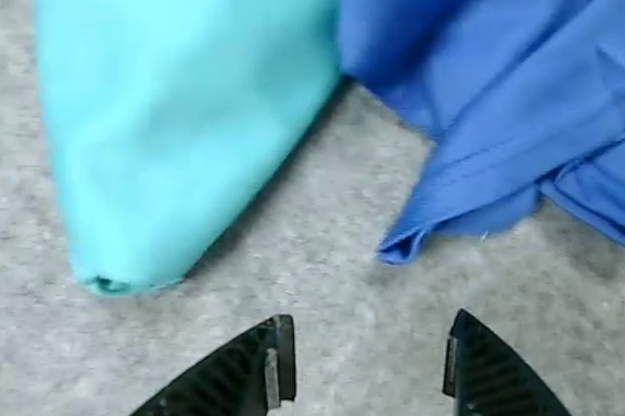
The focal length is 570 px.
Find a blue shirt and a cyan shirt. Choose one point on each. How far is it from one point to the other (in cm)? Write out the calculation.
Blue shirt: at (521, 80), depth: about 17.5 cm
Cyan shirt: at (169, 105), depth: about 16.9 cm
Offset in the image plane: about 10.6 cm
Depth offset = 17.5 - 16.9 = 0.6 cm
Total distance = sqrt(offset in the image plane^2 + depth offset^2) = sqrt(10.6^2 + 0.6^2) = 10.6 cm
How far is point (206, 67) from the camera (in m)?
0.167
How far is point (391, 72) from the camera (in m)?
0.182
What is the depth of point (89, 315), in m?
0.215
